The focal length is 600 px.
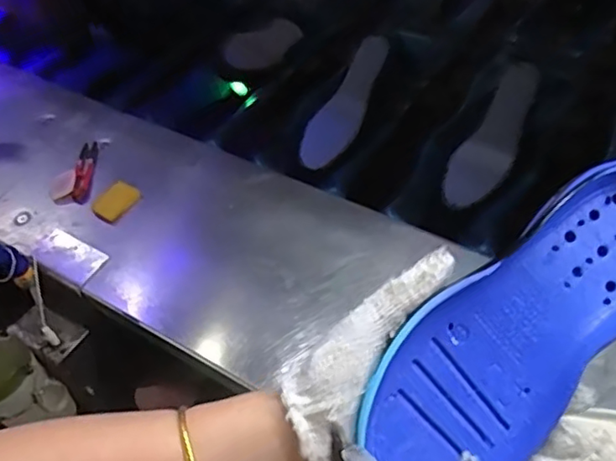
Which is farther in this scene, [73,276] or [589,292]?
[73,276]

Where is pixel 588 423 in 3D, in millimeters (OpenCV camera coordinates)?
(224, 154, 480)

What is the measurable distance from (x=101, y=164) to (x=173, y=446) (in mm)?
516

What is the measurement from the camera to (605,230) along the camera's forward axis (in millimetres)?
331

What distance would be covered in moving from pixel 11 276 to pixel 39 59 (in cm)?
52.2

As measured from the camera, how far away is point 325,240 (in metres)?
0.648

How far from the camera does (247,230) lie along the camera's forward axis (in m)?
0.669

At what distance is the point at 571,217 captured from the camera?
0.330m

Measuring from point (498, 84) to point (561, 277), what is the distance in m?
0.492

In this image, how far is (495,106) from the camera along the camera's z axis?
750 millimetres

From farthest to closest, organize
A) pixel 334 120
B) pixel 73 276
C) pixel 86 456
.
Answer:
pixel 334 120 → pixel 73 276 → pixel 86 456

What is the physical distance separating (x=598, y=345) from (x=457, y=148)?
1.523ft

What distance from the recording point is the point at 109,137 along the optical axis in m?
0.784

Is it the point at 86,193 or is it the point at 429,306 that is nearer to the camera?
the point at 429,306

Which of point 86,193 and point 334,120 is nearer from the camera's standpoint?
point 86,193

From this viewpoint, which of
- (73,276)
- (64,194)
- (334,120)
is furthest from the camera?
(334,120)

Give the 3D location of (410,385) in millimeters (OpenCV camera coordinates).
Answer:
(55, 83, 325)

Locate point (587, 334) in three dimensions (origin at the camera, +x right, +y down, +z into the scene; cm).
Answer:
(14.8, 5.5, 31.8)

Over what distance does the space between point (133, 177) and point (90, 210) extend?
6.8 cm

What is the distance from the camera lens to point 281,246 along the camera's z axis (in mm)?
652

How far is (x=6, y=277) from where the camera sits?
24.76 inches

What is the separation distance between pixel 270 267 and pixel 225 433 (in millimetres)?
321

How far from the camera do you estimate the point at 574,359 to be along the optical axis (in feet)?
1.035
